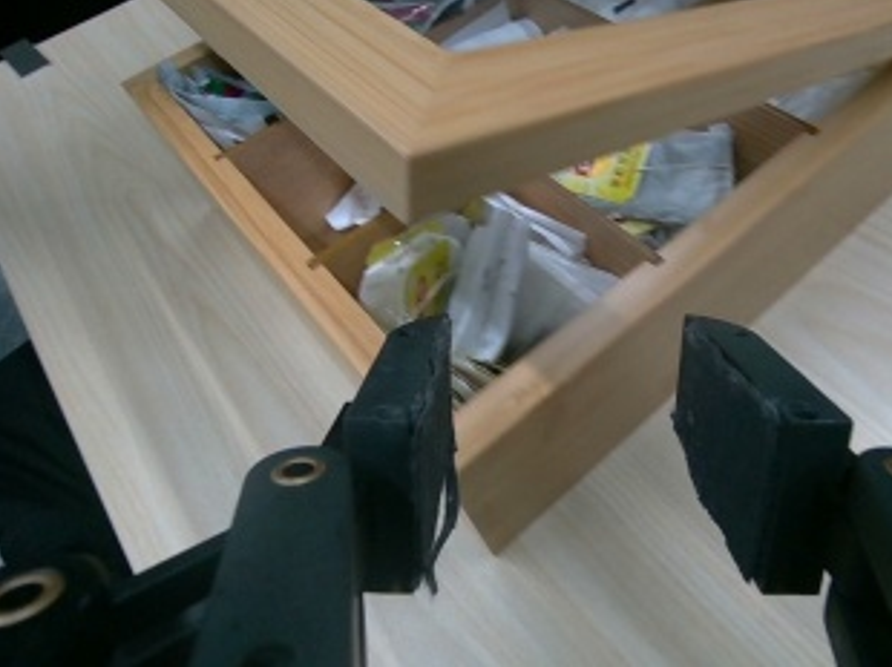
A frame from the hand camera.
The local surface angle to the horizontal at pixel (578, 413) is 90 deg.
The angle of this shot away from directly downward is 35 deg.
